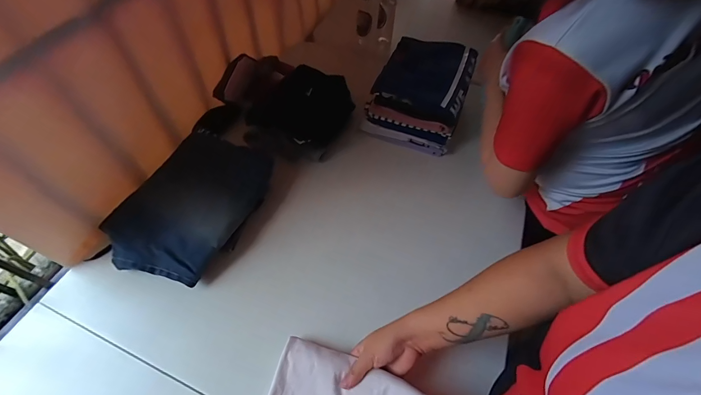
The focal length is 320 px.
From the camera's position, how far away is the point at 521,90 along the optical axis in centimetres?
40.1

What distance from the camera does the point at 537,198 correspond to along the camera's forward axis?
0.612 metres

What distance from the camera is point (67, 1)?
17.94 inches

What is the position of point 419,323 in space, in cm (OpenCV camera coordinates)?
(9.4, 17.2, 43.8)

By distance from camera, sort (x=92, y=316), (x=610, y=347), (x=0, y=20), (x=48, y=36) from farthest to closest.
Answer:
(x=92, y=316) > (x=48, y=36) > (x=0, y=20) > (x=610, y=347)

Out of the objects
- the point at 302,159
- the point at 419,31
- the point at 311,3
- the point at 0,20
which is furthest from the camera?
the point at 419,31

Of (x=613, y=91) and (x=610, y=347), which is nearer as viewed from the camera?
(x=610, y=347)

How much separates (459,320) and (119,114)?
0.653 metres

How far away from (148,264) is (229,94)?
0.429 m

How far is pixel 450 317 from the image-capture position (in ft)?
1.362

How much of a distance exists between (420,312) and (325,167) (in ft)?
1.322

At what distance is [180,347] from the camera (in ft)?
1.705

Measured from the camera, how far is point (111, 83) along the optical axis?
54.6 cm

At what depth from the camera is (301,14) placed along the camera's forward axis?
3.350 feet

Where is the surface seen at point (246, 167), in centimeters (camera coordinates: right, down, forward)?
(-21.3, -6.2, 65.8)

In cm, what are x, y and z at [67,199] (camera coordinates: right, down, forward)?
(-47.4, 0.4, 53.7)

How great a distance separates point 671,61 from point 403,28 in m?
1.237

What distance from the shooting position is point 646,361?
187 mm

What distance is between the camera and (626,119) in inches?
15.75

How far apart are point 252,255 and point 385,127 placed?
0.410 meters

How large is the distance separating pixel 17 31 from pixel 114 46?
0.127m

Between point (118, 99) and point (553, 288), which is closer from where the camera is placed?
point (553, 288)

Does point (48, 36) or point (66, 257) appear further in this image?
point (66, 257)
